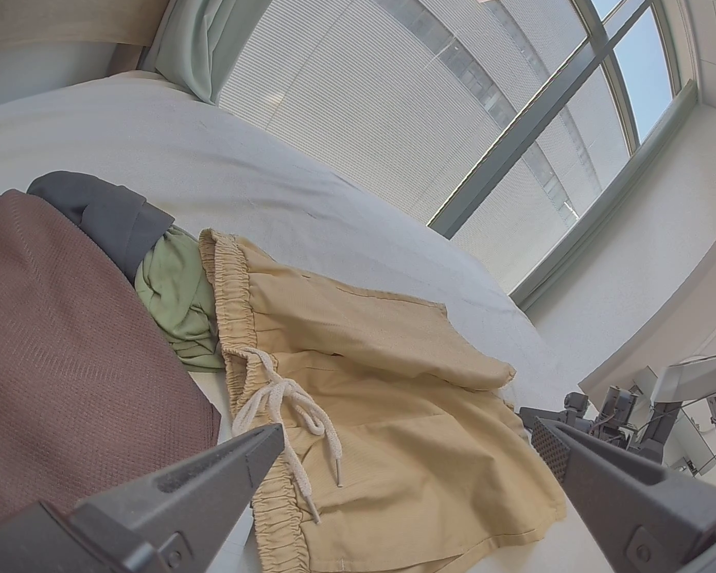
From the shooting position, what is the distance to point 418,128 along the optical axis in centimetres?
116.8

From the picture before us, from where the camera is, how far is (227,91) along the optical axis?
34.96 inches

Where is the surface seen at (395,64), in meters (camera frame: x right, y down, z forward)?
(0.125, -0.968, 0.956)

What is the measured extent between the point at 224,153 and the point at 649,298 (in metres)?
2.381

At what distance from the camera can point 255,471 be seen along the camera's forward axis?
0.233 ft

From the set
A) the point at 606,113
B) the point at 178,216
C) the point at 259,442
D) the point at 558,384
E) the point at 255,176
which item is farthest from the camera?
the point at 606,113

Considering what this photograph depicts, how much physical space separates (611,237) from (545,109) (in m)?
1.158

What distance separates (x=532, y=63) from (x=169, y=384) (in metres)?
1.847

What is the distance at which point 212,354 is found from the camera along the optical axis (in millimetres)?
205

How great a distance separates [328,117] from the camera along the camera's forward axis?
1055 mm

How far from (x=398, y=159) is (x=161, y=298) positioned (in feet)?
4.233

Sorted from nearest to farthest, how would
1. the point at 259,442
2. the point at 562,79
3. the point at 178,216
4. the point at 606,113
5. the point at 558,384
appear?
the point at 259,442
the point at 178,216
the point at 558,384
the point at 562,79
the point at 606,113

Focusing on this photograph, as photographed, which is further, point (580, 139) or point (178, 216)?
point (580, 139)

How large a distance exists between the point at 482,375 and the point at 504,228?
5.139ft

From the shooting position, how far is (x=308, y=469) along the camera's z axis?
169 millimetres

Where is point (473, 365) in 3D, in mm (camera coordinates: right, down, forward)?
(164, 114, 352)

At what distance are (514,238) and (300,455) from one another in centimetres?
192.3

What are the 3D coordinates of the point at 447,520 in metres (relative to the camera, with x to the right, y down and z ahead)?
(0.075, 0.221, 0.188)

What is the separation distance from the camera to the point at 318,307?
0.236 metres

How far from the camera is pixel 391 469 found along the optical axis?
0.671 feet

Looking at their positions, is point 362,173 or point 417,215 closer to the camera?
point 362,173

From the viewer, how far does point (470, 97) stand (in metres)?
1.098

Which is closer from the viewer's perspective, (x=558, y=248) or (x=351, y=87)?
(x=351, y=87)
